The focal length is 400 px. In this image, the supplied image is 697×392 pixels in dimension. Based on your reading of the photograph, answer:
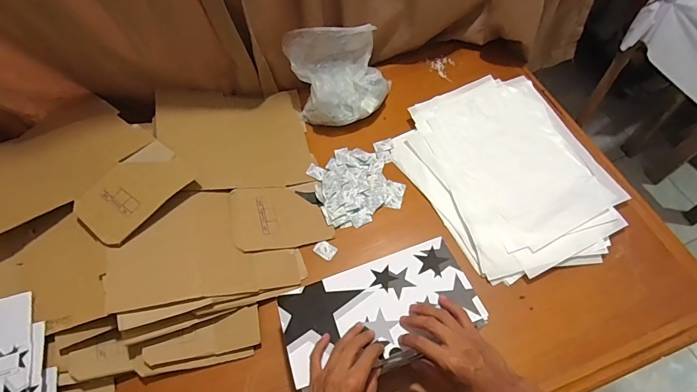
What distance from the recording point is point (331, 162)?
856 mm

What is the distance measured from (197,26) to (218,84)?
0.163m

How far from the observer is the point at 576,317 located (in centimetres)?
66.9

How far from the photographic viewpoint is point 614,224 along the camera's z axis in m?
0.718

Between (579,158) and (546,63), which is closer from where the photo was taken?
(579,158)

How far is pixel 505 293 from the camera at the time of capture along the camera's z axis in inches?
27.44

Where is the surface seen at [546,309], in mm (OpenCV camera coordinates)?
(336, 193, 677)

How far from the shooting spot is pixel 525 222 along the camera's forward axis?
28.83 inches

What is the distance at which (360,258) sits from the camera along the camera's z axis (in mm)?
750

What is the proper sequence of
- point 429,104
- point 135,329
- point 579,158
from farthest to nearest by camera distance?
point 429,104
point 579,158
point 135,329

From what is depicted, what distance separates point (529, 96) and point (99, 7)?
84.2cm

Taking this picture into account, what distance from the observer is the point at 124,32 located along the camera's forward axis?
701 millimetres

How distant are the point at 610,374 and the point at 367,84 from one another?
0.685m

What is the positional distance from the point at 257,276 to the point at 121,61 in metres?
0.494

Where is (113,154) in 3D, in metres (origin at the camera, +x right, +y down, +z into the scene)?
(-0.447, -0.079, 0.761)

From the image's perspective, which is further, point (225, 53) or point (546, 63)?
point (546, 63)

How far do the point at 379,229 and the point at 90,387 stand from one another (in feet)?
1.828

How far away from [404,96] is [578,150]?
1.258 ft

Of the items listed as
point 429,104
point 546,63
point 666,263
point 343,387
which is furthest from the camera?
point 546,63

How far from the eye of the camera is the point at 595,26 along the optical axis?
1.728 meters

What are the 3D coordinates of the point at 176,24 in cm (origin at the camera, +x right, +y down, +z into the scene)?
(-31.1, -31.1, 72.1)

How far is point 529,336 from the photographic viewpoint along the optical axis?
67.1 centimetres
